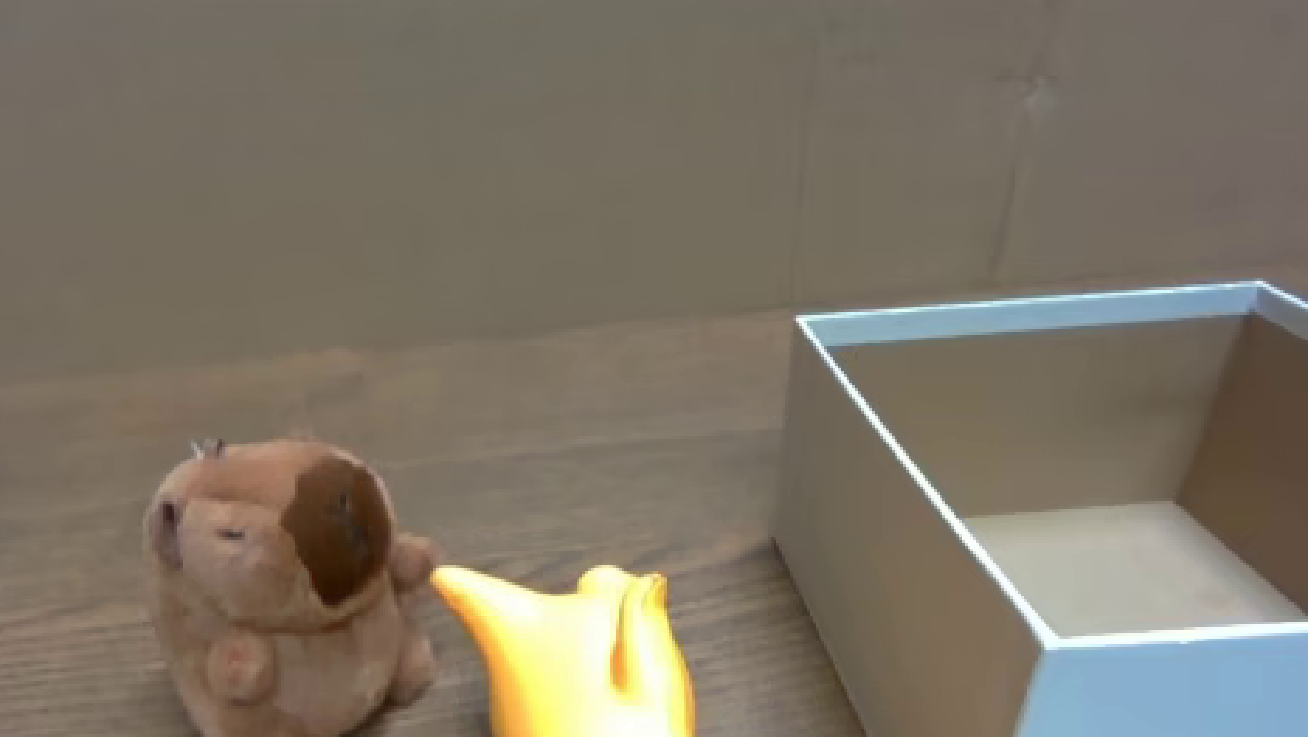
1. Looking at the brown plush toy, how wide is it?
8.4 centimeters
